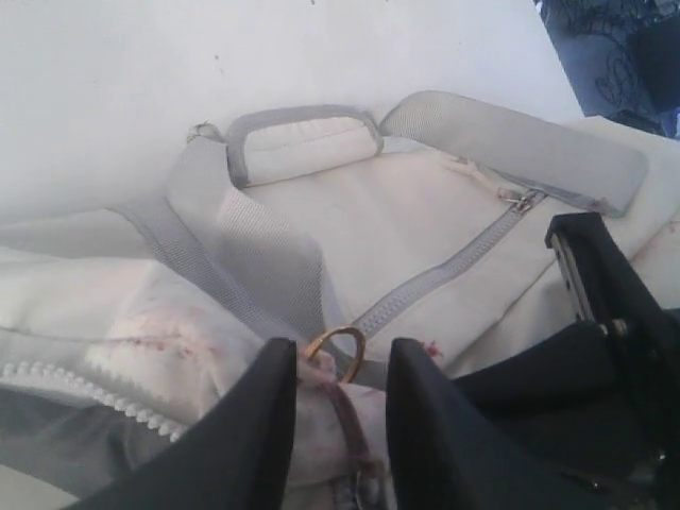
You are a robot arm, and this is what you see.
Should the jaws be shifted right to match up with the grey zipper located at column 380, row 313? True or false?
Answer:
true
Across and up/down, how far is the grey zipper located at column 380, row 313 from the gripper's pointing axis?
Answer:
right by 1.8 centimeters, down by 4.8 centimeters
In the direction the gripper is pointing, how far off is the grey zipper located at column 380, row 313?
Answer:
~11.1 centimeters
